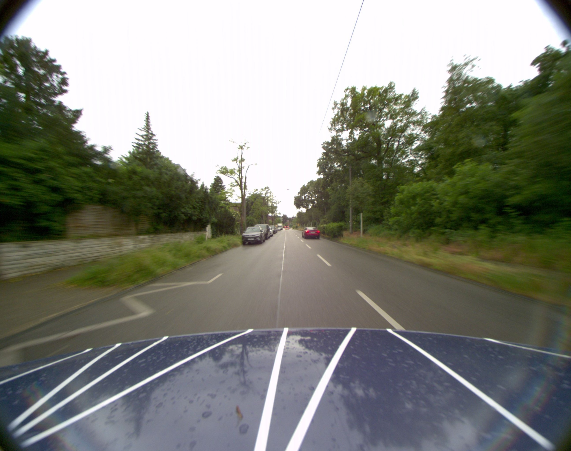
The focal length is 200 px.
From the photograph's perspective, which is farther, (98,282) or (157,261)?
(157,261)

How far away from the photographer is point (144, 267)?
610 cm

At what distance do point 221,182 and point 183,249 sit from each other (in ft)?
178

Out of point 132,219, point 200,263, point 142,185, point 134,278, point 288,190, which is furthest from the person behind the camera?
point 288,190

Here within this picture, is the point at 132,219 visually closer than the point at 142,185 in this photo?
Yes

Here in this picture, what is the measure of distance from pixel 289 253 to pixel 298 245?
162 inches

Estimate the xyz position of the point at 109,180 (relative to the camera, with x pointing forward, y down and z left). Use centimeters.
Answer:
(1005, -239, 887)

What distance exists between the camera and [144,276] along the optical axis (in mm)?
6324

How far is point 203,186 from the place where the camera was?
19.5m

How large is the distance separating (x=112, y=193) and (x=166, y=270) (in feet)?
17.9

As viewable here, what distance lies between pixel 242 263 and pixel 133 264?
13.6 ft

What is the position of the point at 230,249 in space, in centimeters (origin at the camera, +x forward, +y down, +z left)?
(1525, 164, 424)

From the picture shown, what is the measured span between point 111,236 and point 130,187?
3261 millimetres

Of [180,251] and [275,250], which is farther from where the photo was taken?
[275,250]

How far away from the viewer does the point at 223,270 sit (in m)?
8.10

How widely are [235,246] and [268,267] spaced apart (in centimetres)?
889

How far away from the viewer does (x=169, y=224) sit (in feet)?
48.9

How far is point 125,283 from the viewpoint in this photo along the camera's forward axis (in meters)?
5.83

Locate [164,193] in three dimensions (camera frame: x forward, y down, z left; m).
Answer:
(12.41, -2.09, 7.57)

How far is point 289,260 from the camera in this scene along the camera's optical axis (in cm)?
981

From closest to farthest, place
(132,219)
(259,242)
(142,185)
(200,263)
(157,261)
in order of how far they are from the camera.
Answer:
(157,261)
(200,263)
(132,219)
(142,185)
(259,242)

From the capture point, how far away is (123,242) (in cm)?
1037

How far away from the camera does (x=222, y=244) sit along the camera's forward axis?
14.7 m
